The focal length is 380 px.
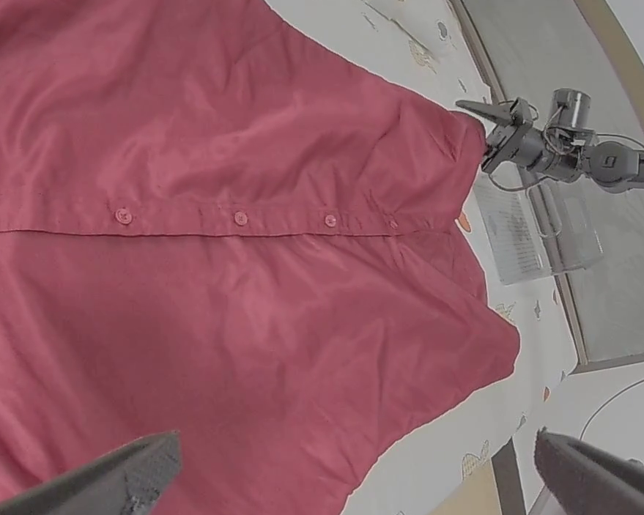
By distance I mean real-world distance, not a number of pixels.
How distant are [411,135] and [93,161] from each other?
35.0 centimetres

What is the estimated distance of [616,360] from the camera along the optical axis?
2.469 ft

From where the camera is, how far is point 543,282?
0.768 metres

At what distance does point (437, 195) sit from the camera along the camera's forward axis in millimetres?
478

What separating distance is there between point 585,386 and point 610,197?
0.510 metres

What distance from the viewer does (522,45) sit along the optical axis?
93.0cm

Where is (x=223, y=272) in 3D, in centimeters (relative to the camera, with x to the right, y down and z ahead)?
(-7.1, 1.0, 27.1)

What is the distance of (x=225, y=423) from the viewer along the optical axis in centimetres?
23.1

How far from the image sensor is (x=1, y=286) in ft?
0.546

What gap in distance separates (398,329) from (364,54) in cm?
40.7

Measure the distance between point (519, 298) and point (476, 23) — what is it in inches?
36.34

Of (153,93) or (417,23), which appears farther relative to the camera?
(417,23)

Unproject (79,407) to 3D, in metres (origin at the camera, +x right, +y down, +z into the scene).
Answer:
(-0.126, 0.077, 0.171)

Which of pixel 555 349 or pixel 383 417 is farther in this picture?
pixel 555 349

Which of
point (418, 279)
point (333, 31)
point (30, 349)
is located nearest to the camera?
point (30, 349)

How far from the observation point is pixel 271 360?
0.272 metres

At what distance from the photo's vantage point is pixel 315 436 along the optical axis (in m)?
0.269

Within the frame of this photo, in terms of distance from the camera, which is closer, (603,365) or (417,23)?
(417,23)

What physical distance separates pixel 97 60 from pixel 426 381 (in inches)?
15.80

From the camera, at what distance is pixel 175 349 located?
227 mm

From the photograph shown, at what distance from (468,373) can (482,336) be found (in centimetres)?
5.6

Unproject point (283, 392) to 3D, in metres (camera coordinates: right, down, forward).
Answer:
(-0.029, 0.098, 0.269)

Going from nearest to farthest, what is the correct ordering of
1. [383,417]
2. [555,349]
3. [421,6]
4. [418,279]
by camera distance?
[383,417]
[418,279]
[421,6]
[555,349]
